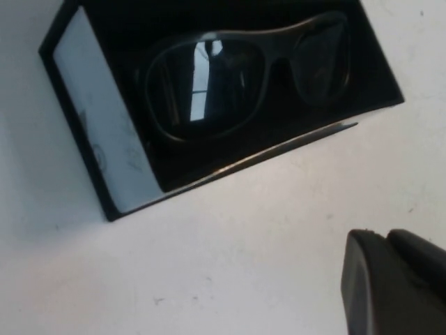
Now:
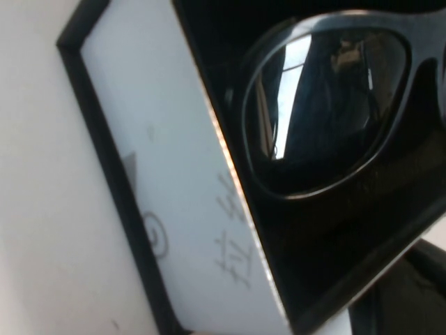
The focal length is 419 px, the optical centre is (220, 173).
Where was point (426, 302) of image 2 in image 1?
on the gripper
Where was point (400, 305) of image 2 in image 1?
on the gripper
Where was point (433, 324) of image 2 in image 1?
on the gripper
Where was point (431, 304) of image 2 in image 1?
on the gripper
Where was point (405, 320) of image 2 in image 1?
on the gripper
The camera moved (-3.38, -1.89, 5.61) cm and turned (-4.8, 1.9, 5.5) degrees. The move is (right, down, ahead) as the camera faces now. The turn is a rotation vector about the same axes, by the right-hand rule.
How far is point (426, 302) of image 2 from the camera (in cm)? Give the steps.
Match in image 1: it moves with the camera, so can't triangulate
Estimated depth ≈ 7.3 cm
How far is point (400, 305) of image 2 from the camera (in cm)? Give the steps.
Match in image 1: it moves with the camera, so can't triangulate
Estimated depth ≈ 7.2 cm
